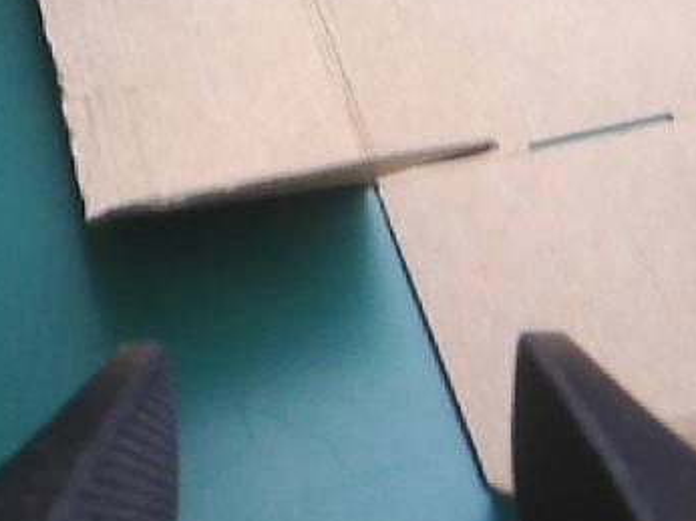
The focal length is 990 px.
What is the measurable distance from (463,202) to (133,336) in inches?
4.61

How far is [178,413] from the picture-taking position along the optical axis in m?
0.29

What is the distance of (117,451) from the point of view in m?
0.10

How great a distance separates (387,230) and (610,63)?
116 millimetres

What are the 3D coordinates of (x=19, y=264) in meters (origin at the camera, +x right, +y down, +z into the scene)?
(-0.099, 0.001, 0.302)

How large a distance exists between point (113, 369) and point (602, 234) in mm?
258

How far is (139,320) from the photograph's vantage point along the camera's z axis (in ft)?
0.99

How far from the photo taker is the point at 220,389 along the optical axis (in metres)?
0.30

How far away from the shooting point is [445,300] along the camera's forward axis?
1.051 feet

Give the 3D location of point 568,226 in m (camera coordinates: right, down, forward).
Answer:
(0.075, -0.012, 0.340)

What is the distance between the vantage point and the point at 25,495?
0.09 meters

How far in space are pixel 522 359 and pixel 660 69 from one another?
0.29m

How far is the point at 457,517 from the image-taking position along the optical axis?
0.30 metres

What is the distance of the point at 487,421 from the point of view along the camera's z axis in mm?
307

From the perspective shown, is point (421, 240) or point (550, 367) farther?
point (421, 240)

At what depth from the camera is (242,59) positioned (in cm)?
34.2

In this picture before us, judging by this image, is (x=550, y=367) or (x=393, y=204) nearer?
(x=550, y=367)

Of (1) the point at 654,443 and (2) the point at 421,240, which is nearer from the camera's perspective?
(1) the point at 654,443

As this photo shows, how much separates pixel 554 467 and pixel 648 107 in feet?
0.95

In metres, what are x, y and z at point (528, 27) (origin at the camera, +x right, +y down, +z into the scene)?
(0.069, -0.089, 0.372)

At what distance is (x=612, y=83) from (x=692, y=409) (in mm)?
122
